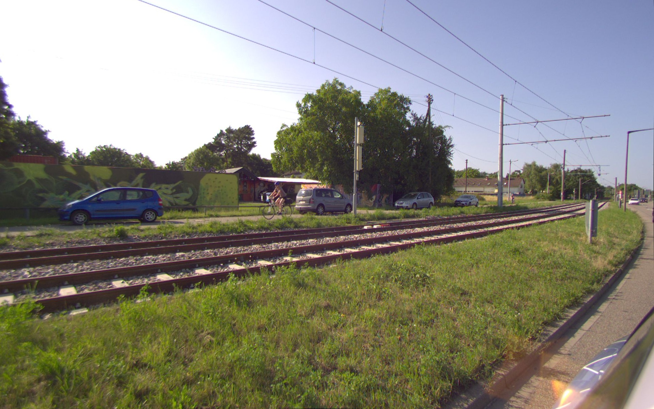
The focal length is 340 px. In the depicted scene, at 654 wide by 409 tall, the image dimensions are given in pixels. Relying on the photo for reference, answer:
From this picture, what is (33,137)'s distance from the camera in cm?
5178

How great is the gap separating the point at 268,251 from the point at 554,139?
29.6 m

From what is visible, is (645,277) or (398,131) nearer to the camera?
(645,277)

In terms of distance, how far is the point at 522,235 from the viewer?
8.94 metres

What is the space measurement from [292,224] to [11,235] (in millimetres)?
8401

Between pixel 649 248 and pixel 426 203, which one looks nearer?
pixel 649 248

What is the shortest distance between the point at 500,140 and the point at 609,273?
88.8 feet

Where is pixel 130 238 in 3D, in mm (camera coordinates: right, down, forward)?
(-5215, 984, 9195)

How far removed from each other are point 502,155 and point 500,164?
30.2 inches

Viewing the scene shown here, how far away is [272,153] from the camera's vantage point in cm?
3848

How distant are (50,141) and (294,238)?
215ft

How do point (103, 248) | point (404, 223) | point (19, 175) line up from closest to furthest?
1. point (103, 248)
2. point (404, 223)
3. point (19, 175)

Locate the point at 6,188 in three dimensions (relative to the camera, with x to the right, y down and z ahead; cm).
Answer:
(-1773, -67, 1900)

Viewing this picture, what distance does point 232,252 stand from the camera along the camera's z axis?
7.57 m

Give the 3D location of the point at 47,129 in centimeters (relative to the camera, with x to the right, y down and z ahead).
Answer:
(-4516, -1117, 5543)

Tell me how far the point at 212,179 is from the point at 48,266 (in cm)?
2125

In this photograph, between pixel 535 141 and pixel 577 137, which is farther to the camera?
pixel 535 141

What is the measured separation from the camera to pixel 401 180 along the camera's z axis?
122ft

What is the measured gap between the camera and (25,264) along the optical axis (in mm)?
6032

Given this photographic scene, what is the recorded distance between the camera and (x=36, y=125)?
56.1m

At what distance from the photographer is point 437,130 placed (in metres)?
37.5

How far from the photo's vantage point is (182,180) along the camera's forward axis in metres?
25.0

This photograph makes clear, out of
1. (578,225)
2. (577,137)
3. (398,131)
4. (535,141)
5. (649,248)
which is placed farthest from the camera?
(398,131)
